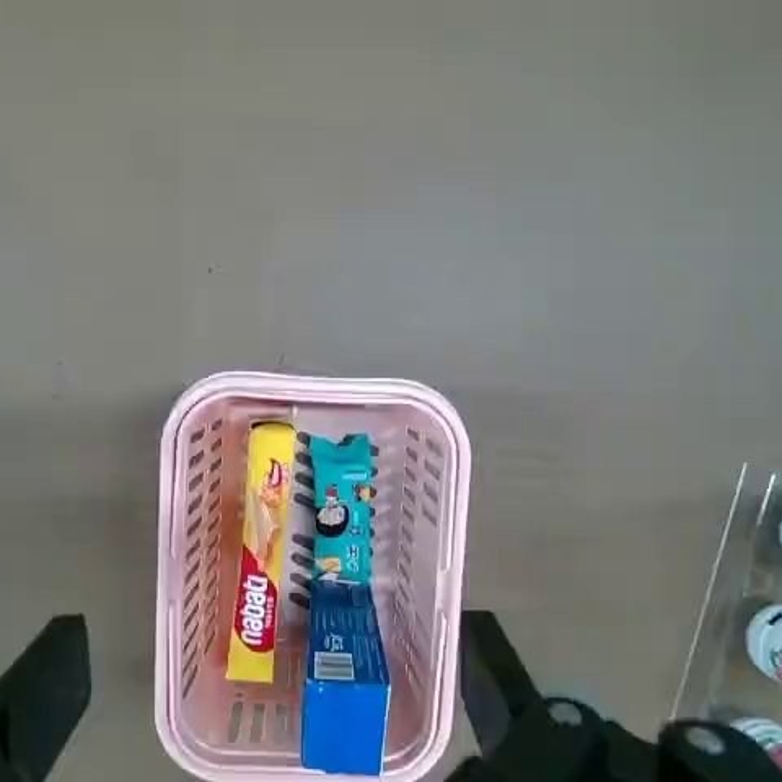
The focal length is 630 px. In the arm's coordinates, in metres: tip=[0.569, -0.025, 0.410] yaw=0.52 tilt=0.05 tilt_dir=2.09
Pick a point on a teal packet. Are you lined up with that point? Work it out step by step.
Teal packet: at (339, 463)
Spot straight below the gripper: (307, 428)
Error right in the picture ≈ 0.026 m
Error up in the picture ≈ -0.027 m
Picture right, in the arm's axes = (cos(yaw), sin(yaw)) = (cos(0.52), sin(0.52)) = (0.868, 0.497)
Picture up, in the arm's axes = (-sin(yaw), cos(yaw)) = (-0.497, 0.868)
Move = error right × picture right + error up × picture up = 0.026 × (0.868, 0.497) + (-0.027) × (-0.497, 0.868) = (0.036, -0.011) m
Goal = tip + move = (0.569, -0.025) + (0.036, -0.011) = (0.605, -0.036) m
Distance to move = √(0.036² + (-0.011)²) = 0.038 m
Lined up (within 0.02 m)? 0.038 ≥ 0.02, so no
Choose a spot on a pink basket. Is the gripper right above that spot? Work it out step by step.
Pink basket: at (224, 729)
Spot straight below the gripper: (307, 428)
Error right in the picture ≈ -0.062 m
Error up in the picture ≈ -0.207 m
Picture right, in the arm's axes = (cos(yaw), sin(yaw)) = (cos(0.52), sin(0.52)) = (0.868, 0.497)
Picture up, in the arm's axes = (-sin(yaw), cos(yaw)) = (-0.497, 0.868)
Move = error right × picture right + error up × picture up = -0.062 × (0.868, 0.497) + (-0.207) × (-0.497, 0.868) = (0.049, -0.210) m
Goal = tip + move = (0.569, -0.025) + (0.049, -0.210) = (0.618, -0.235) m
Distance to move = √(0.049² + (-0.210)²) = 0.216 m
Lined up (within 0.02 m)? 0.216 ≥ 0.02, so no
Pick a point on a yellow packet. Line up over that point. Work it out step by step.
Yellow packet: at (271, 443)
Spot straight below the gripper: (307, 428)
Error right in the picture ≈ -0.026 m
Error up in the picture ≈ 0.000 m
Picture right, in the arm's axes = (cos(yaw), sin(yaw)) = (cos(0.52), sin(0.52)) = (0.868, 0.497)
Picture up, in the arm's axes = (-sin(yaw), cos(yaw)) = (-0.497, 0.868)
Move = error right × picture right + error up × picture up = -0.026 × (0.868, 0.497) + 0.000 × (-0.497, 0.868) = (-0.023, -0.013) m
Goal = tip + move = (0.569, -0.025) + (-0.023, -0.013) = (0.546, -0.038) m
Distance to move = √((-0.023)² + (-0.013)²) = 0.026 m
Lined up to begin with (within 0.02 m)? 0.026 ≥ 0.02, so no
